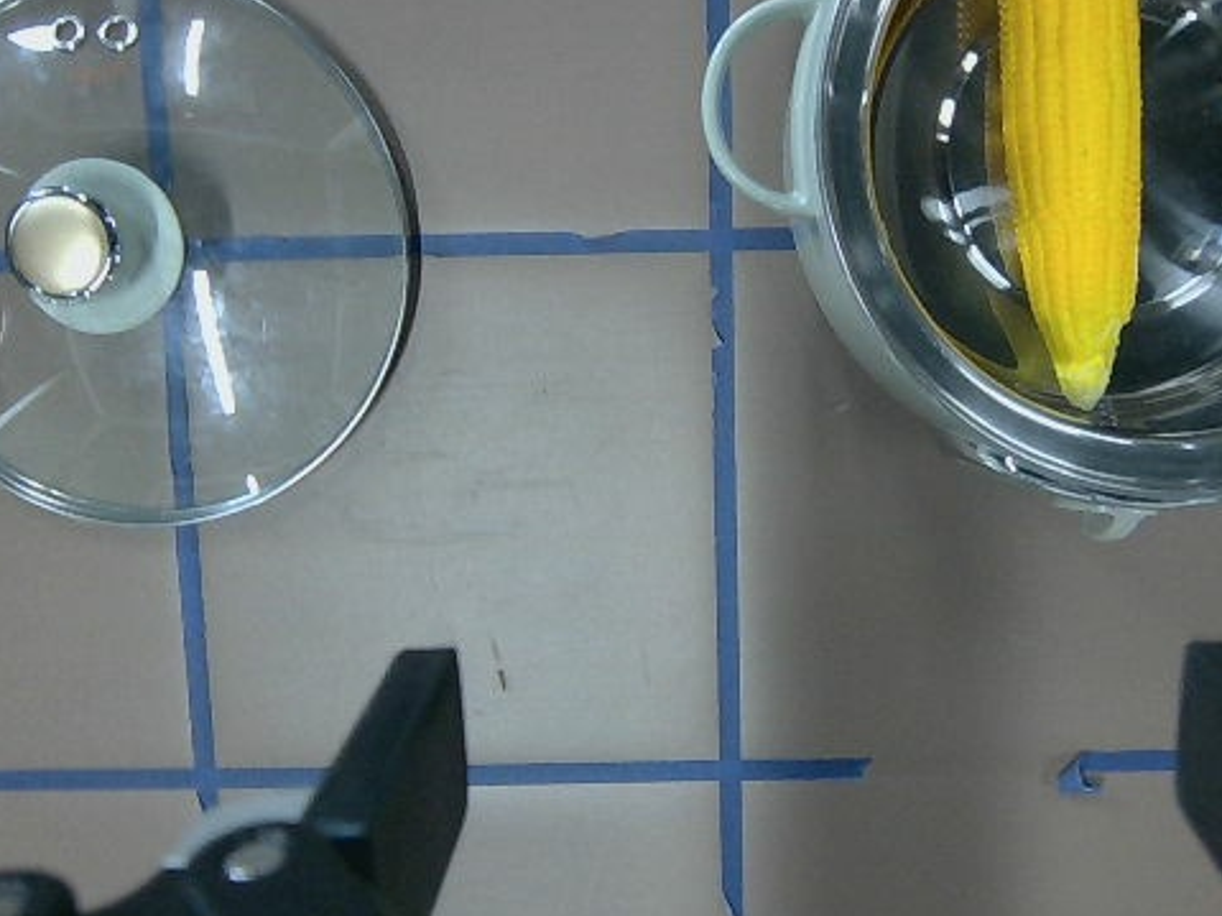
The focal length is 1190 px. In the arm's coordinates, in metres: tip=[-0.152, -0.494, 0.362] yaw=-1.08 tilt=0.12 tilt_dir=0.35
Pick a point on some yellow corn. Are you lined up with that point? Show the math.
Yellow corn: pixel (1072, 47)
Where the gripper would land: (764, 406)
Gap right in the picture ≈ 0.105 m
Gap up in the picture ≈ 0.133 m
Picture right, in the arm's axes = (cos(yaw), sin(yaw)) = (cos(-1.08), sin(-1.08)) = (0.471, -0.882)
Picture up, in the arm's axes = (-sin(yaw), cos(yaw)) = (0.882, 0.471)
Move = gap right * picture right + gap up * picture up = 0.105 * (0.471, -0.882) + 0.133 * (0.882, 0.471) = (0.167, -0.030) m
Target = tip + move = (-0.152, -0.494) + (0.167, -0.030) = (0.015, -0.524) m
Length of the move = sqrt(0.167^2 + (-0.030)^2) = 0.170 m
Lined up (within 0.02 m)? 0.170 >= 0.02, so no
